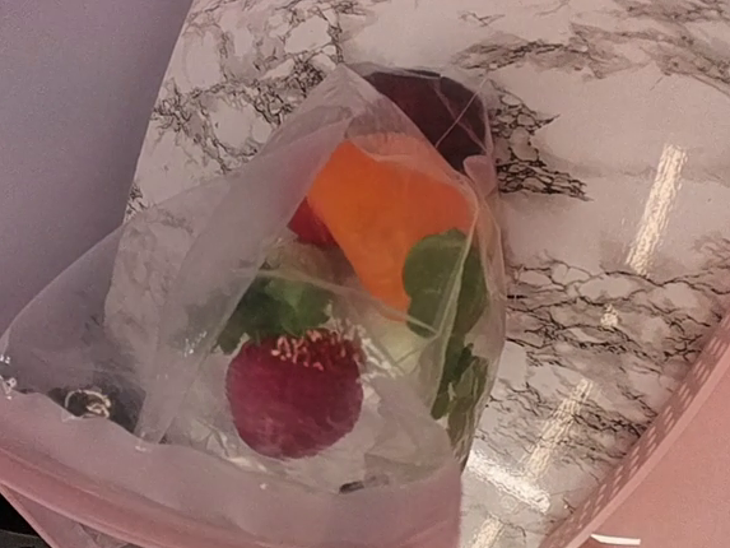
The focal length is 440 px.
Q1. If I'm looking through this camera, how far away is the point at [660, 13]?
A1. Roughly 8.2in

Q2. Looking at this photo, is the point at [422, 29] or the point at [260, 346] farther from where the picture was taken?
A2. The point at [422, 29]

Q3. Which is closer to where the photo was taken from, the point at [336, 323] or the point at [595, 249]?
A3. The point at [336, 323]

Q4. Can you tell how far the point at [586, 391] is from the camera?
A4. Roughly 9.5in

